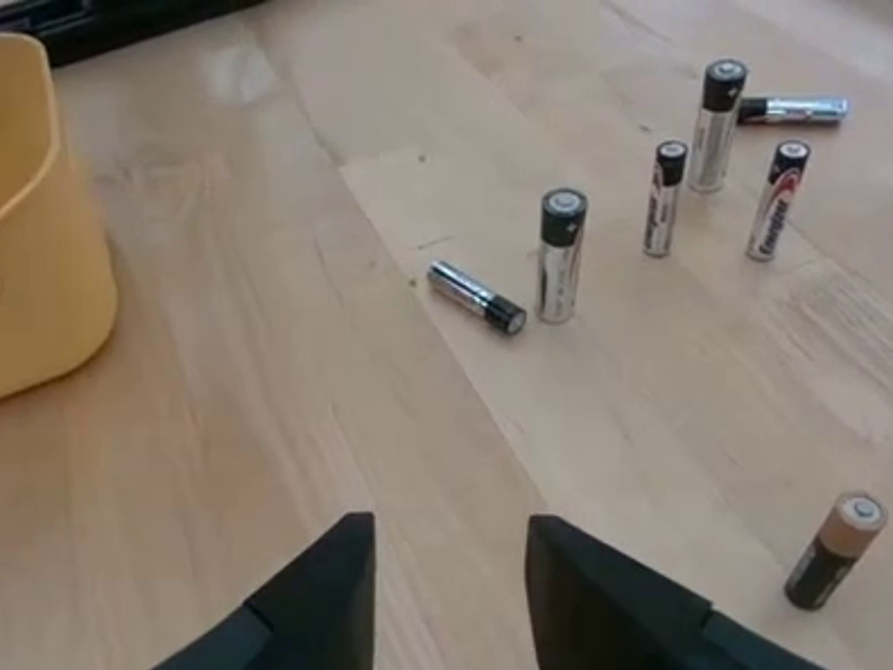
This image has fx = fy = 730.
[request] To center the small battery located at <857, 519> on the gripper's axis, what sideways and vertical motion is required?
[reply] 9.2 cm right, then 2.3 cm down
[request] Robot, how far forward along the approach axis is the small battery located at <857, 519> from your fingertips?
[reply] 4.4 cm
